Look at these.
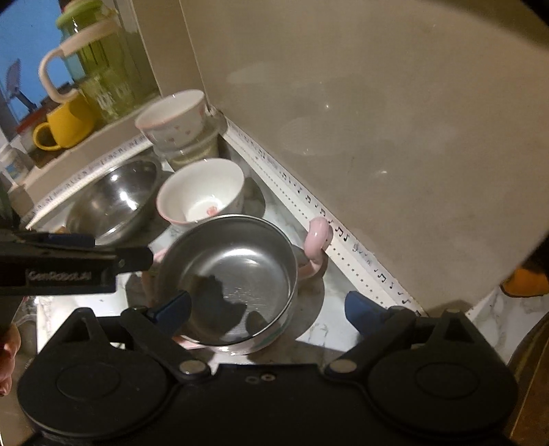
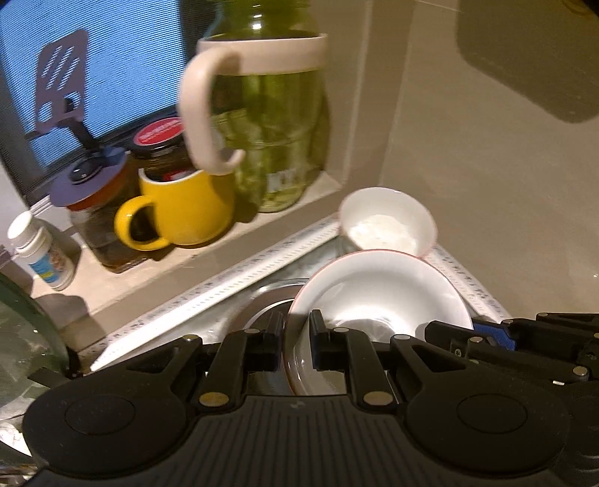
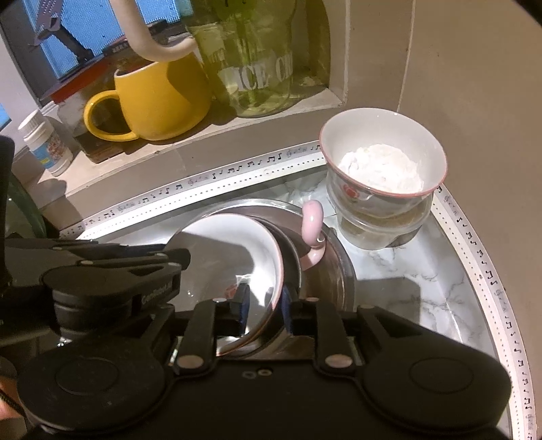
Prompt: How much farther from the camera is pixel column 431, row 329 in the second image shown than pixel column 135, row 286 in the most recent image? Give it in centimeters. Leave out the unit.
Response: 5.7

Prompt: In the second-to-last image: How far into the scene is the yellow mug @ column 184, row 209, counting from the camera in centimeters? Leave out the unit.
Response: 22.7

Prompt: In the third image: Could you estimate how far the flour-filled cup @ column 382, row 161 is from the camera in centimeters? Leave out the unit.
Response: 22.8

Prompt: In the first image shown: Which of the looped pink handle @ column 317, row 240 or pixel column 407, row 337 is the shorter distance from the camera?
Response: pixel column 407, row 337

